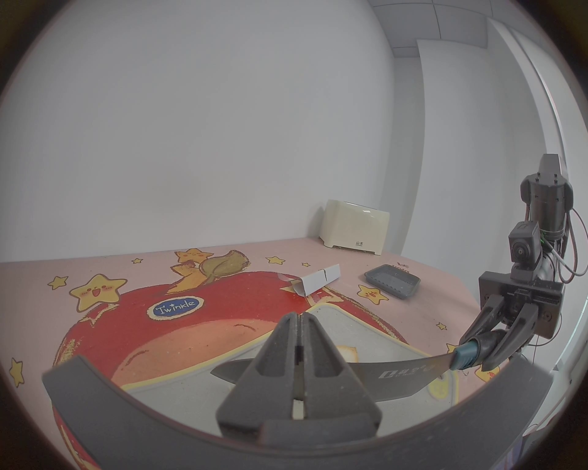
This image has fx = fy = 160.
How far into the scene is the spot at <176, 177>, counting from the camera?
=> About 0.219 metres.
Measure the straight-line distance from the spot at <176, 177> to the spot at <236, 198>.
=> Around 0.128 metres, point to point.
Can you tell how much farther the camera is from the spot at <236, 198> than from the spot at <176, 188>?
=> About 0.097 metres.
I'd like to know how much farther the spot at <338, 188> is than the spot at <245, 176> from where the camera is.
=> Depth difference is 0.319 metres.
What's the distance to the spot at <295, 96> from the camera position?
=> Approximately 0.350 metres.
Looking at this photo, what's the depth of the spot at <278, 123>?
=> 0.342 metres, roughly.
